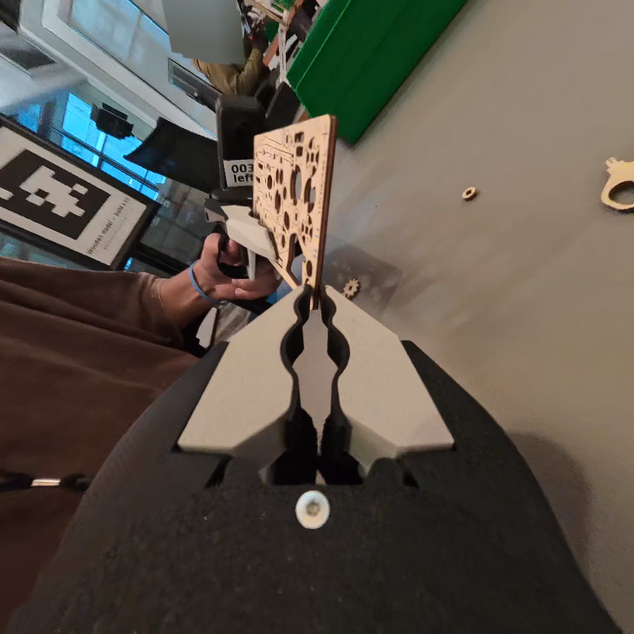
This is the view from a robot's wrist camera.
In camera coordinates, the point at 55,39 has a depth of 350.0 cm.
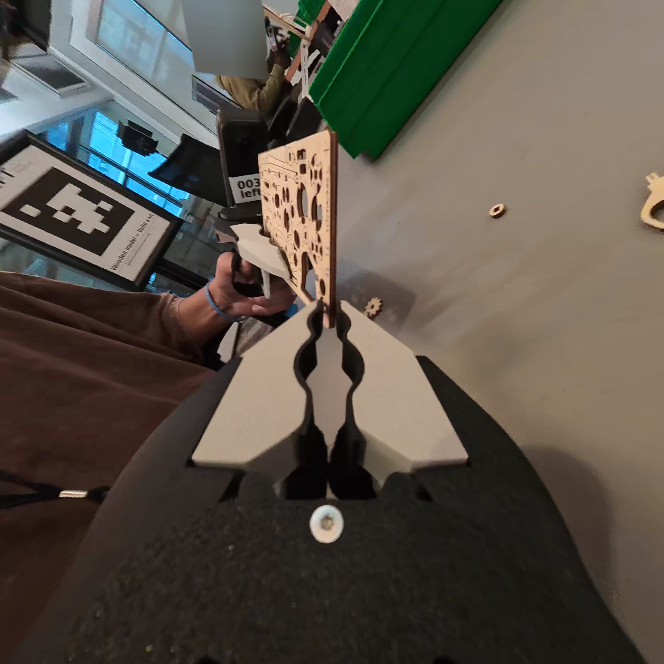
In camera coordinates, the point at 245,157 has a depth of 26.9 cm.
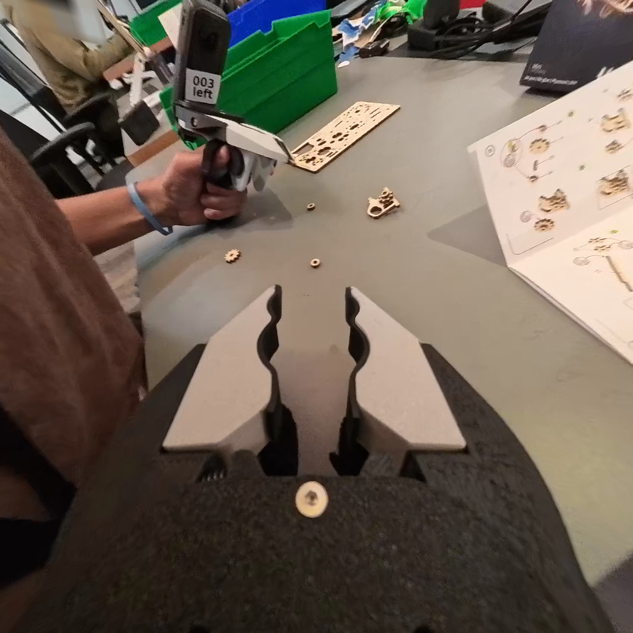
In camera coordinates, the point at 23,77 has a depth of 125.2 cm.
